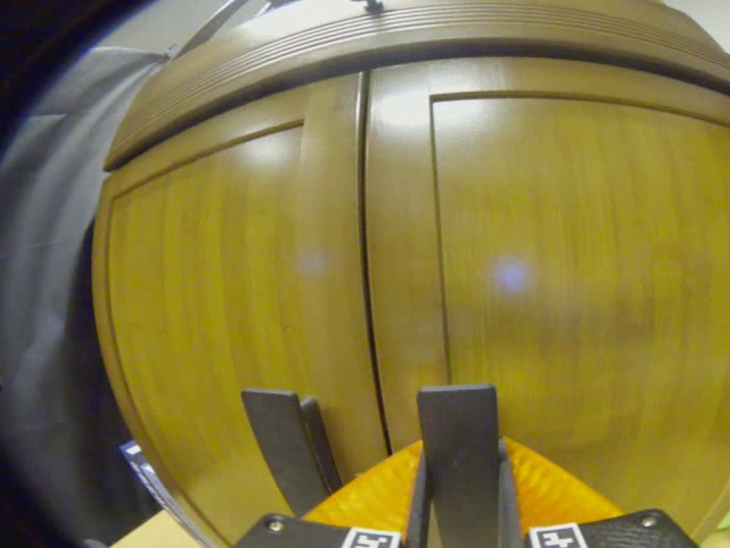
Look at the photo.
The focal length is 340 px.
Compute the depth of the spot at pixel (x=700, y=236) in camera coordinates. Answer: 9.8 centimeters
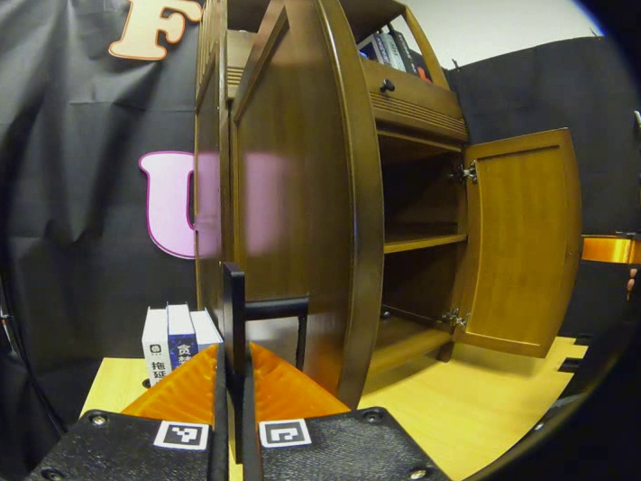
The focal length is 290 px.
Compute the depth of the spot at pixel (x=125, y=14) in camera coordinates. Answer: 41.4 centimeters
